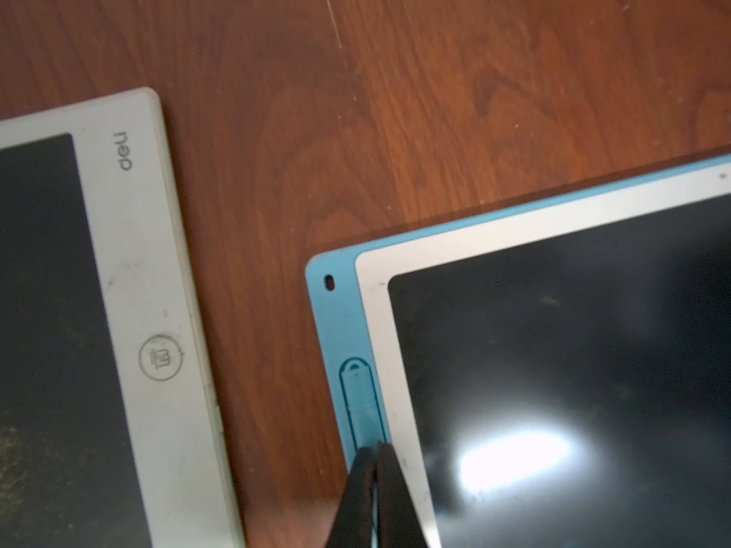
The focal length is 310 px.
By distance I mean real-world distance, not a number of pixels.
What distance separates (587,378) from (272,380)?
0.099 meters

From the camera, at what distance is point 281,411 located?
3.87 inches

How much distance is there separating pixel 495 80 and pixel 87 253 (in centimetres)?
13.6

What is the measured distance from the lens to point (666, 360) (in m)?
0.092

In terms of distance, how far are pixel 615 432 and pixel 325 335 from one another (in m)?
0.096

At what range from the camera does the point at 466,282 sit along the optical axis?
94mm

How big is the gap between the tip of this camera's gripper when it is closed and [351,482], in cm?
1.9

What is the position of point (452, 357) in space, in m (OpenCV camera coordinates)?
(0.027, 0.025, 0.095)

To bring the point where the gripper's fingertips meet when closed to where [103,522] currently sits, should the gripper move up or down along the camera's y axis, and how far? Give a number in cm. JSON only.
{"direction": "down", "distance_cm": 2.2}

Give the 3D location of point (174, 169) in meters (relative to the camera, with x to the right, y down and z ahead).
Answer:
(-0.059, -0.031, 0.099)

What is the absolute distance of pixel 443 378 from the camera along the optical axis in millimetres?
95

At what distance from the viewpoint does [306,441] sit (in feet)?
0.321

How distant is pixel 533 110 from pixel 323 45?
2.68 inches

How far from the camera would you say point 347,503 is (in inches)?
2.74

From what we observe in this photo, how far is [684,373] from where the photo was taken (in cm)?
9.2

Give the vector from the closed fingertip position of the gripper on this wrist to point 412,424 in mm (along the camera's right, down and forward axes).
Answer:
(11, -9, 1)

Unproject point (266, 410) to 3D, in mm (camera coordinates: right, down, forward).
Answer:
(-31, 41, 98)

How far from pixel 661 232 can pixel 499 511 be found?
0.096 meters

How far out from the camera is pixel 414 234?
9.5cm

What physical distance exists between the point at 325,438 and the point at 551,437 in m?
0.071

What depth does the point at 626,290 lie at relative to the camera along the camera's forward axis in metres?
0.093

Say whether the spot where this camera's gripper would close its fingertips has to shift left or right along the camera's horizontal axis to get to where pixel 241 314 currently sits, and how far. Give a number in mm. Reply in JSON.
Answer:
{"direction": "left", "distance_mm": 43}
